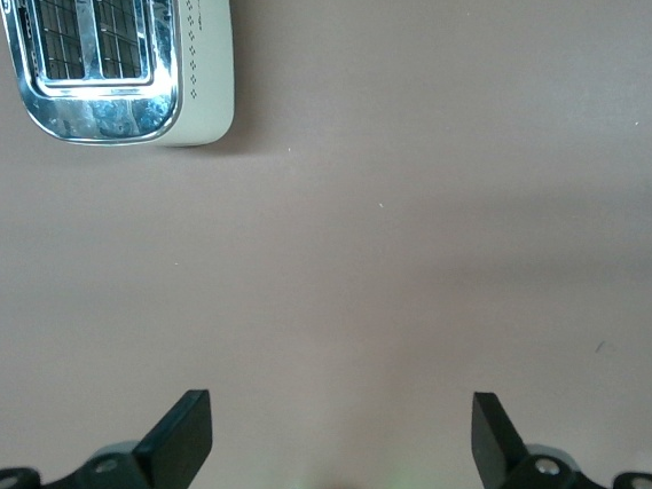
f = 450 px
[INFO] the toaster @ (122,54) depth along approach from the fingertips: 28.3 centimetres.
[INFO] alignment offset from the tool axis to the toaster @ (122,54): 23.0 centimetres to the left / 22.9 centimetres up.
